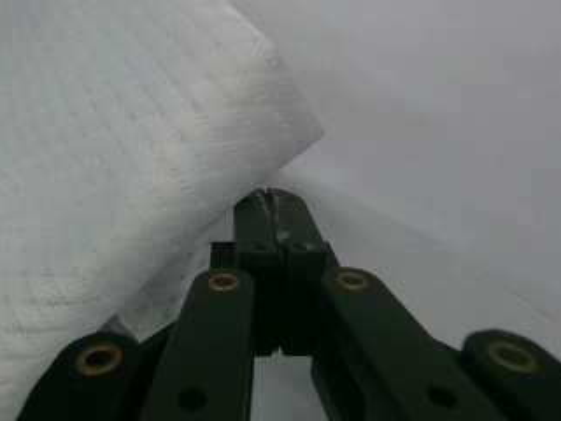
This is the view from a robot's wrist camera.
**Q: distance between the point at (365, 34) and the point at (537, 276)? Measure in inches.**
4.0 in.

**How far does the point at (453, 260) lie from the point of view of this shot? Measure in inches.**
4.4 in.

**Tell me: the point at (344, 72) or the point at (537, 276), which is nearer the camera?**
The point at (537, 276).

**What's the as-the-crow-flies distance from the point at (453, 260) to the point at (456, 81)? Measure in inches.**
2.5 in.

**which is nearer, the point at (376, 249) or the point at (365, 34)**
The point at (376, 249).

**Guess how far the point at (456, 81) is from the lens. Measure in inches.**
5.3 in.

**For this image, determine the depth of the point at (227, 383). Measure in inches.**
2.0 in.

